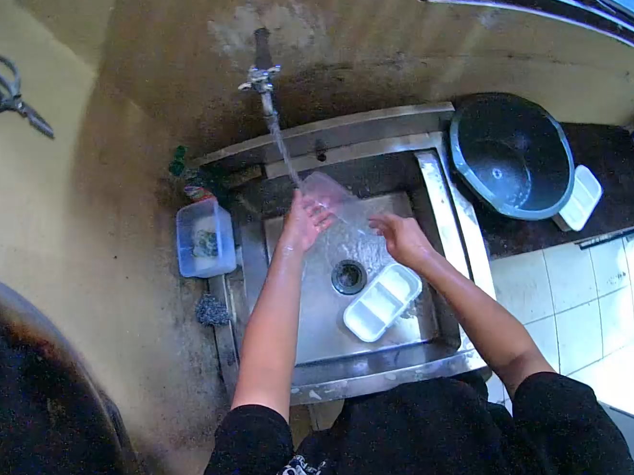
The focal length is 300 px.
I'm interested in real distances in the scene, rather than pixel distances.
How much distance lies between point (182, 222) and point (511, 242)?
0.878 metres

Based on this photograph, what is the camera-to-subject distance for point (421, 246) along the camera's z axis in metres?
0.472

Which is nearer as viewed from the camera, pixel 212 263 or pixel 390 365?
pixel 212 263

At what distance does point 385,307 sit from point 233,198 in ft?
1.693

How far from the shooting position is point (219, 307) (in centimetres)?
65.3

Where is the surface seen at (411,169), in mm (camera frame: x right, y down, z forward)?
(262, -196, 788)

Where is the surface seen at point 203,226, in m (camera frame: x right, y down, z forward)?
(-0.283, -0.032, 0.703)

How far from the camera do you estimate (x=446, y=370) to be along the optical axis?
55.9cm

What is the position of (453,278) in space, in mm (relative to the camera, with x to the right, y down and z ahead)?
(221, 64, 438)

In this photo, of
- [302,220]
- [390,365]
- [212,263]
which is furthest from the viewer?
[390,365]

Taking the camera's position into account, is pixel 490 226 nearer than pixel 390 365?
Yes

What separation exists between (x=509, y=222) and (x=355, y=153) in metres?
0.474

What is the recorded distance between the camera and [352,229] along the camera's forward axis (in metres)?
0.906

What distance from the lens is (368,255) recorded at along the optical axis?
34.43 inches

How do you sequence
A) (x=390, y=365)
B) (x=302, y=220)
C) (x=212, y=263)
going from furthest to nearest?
(x=390, y=365) → (x=212, y=263) → (x=302, y=220)

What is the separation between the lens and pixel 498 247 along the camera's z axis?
0.717 m

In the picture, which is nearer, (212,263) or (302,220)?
(302,220)

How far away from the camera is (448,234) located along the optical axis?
0.649m

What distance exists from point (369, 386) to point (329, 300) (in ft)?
1.097

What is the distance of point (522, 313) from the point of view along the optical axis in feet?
3.905

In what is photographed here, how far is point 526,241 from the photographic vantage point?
73.2cm

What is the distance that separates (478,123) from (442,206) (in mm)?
277

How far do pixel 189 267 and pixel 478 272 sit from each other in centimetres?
67.2
